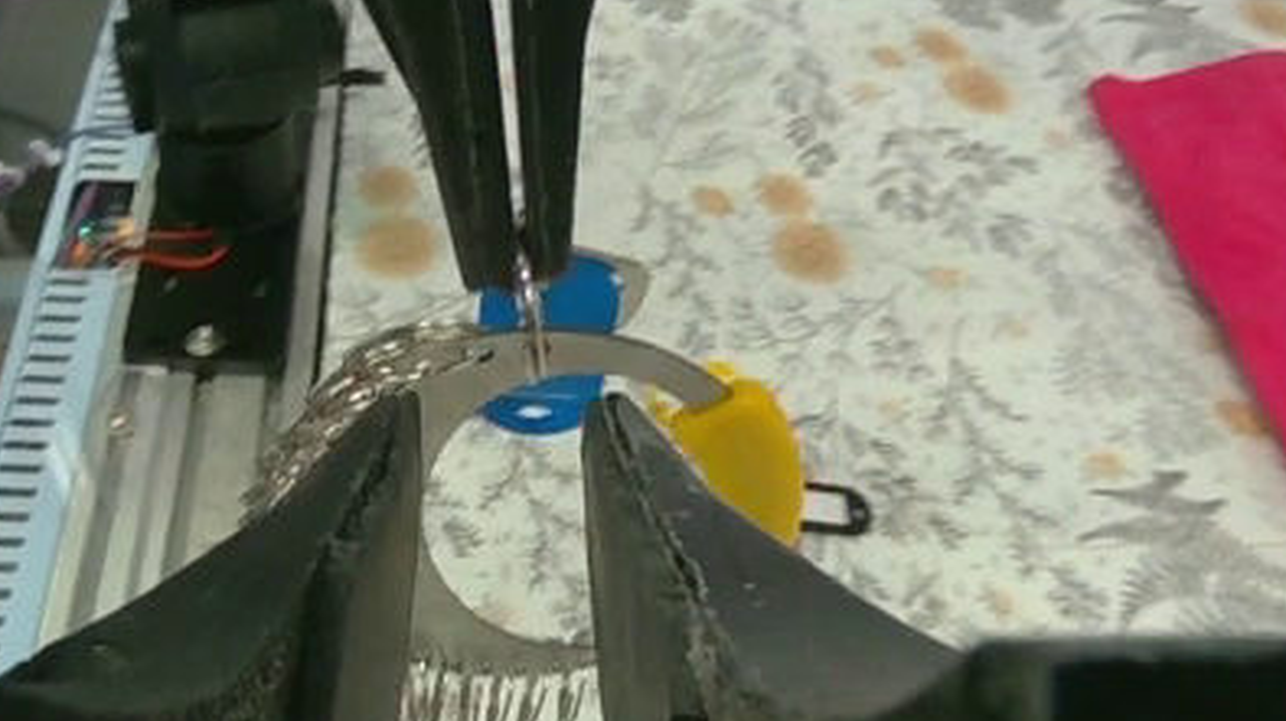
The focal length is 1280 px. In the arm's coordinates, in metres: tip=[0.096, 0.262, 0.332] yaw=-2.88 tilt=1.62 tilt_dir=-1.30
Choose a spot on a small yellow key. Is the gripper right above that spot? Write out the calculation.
Small yellow key: pixel (742, 442)
Where the gripper would land: below the image
Gap right in the image ~ 0.040 m
Gap up in the image ~ 0.030 m
Image right, in the arm's axes = (cos(yaw), sin(yaw)) = (cos(-2.88), sin(-2.88)) = (-0.966, -0.259)
Image up, in the arm's axes = (-sin(yaw), cos(yaw)) = (0.259, -0.966)
Move = gap right * image right + gap up * image up = 0.040 * (-0.966, -0.259) + 0.030 * (0.259, -0.966) = (-0.031, -0.039) m
New position = tip + move = (0.096, 0.262) + (-0.031, -0.039) = (0.065, 0.223) m
Length of the move = sqrt((-0.031)**2 + (-0.039)**2) = 0.050 m
Lined up (within 0.02 m)? 0.050 >= 0.02, so no
